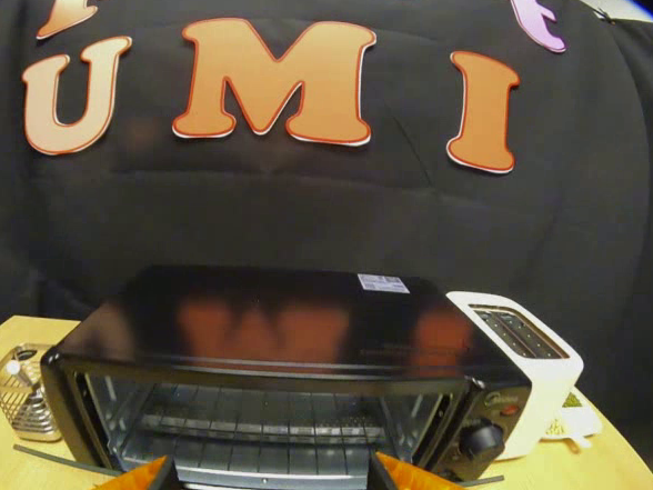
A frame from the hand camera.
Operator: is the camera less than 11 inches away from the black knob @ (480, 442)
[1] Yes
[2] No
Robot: 1
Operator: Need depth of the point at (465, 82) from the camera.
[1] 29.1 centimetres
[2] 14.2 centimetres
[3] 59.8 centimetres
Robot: 3
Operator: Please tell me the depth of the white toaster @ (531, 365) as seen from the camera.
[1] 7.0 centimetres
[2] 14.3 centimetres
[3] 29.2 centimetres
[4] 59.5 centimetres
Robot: 3
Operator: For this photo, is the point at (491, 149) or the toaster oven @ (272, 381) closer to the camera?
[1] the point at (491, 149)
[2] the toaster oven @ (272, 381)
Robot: 2
